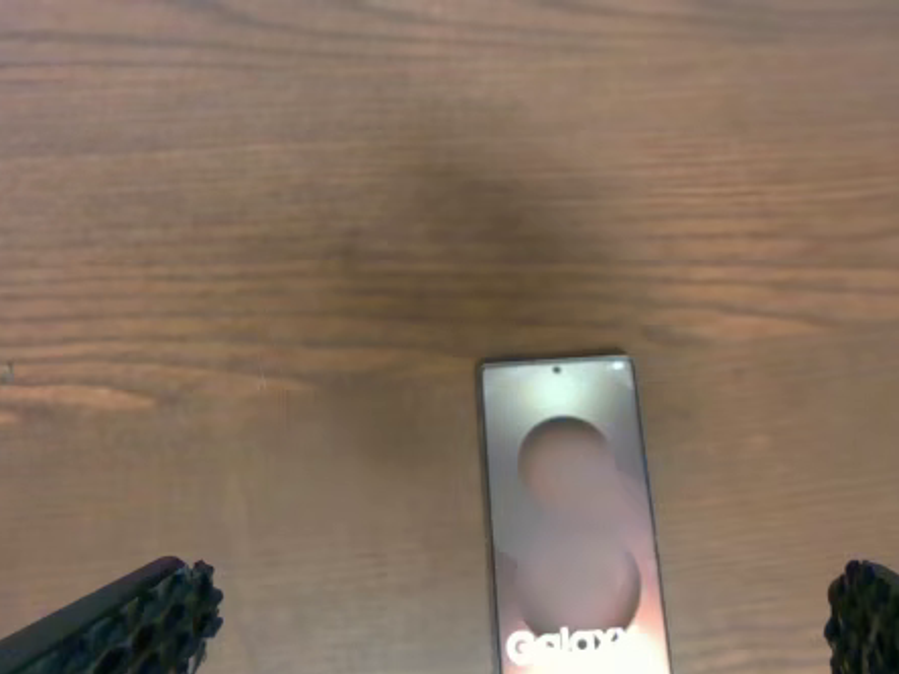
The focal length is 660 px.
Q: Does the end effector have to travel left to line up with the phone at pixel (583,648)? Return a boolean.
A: False
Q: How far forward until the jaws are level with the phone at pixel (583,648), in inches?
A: 5.4
